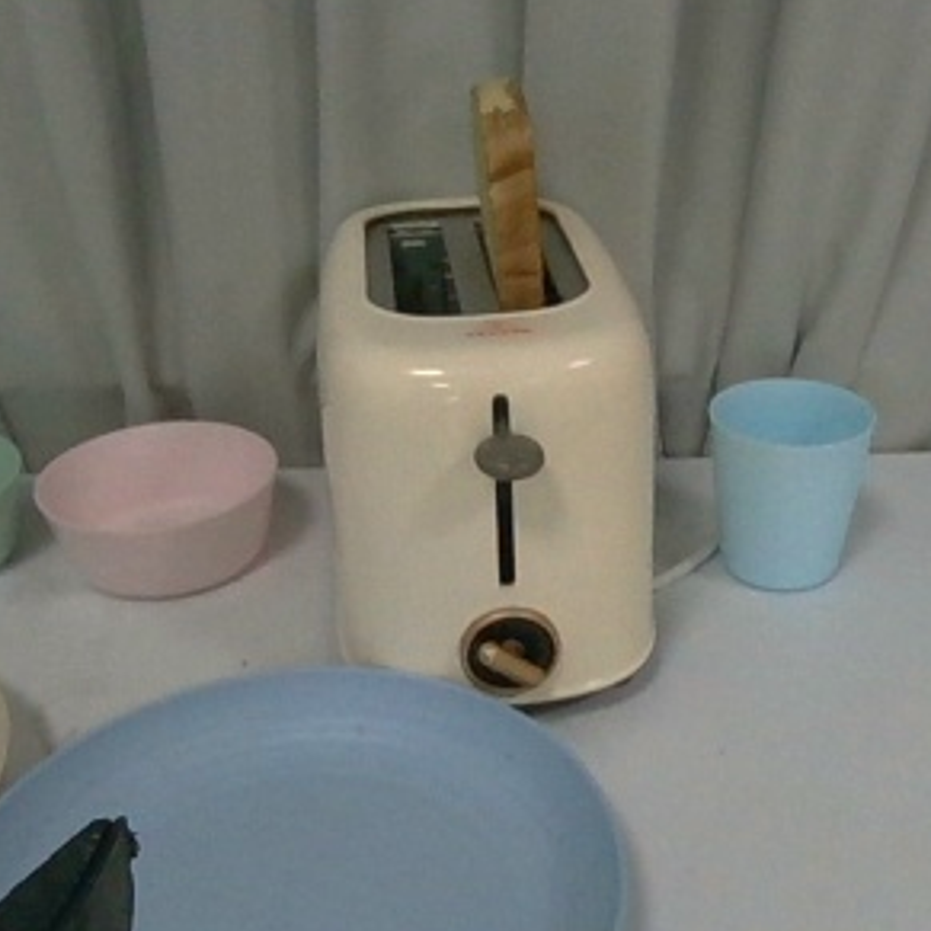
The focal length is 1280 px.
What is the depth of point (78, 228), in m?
0.623
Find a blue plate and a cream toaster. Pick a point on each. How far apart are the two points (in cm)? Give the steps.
Blue plate: pixel (382, 875), depth: about 45.4 cm
Cream toaster: pixel (487, 436), depth: about 46.0 cm
Gap in the image plane: about 16.1 cm
Depth gap = 46.0 - 45.4 = 0.6 cm
Straight-line distance = sqrt(gap in the image plane^2 + depth gap^2) = sqrt(16.1^2 + 0.6^2) = 16.1 cm
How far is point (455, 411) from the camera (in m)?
0.458
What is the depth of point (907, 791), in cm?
49.1
